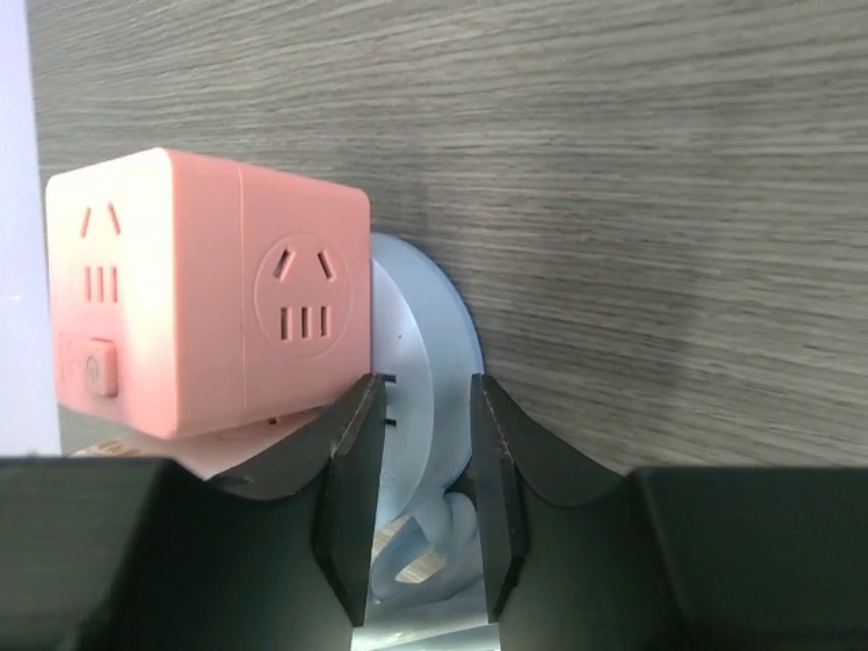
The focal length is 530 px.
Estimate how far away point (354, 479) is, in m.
0.091
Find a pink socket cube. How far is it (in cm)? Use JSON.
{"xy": [212, 277], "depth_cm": 10.9}
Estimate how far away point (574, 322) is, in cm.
14.4
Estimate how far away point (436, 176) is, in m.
0.166
